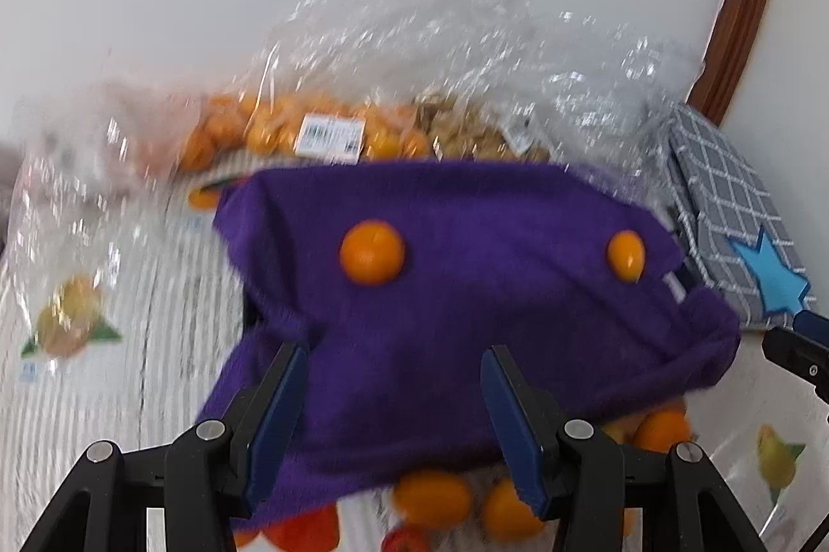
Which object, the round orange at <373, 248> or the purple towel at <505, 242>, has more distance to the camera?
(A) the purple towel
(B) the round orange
(A)
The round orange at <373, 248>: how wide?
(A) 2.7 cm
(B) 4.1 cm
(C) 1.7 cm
(B)
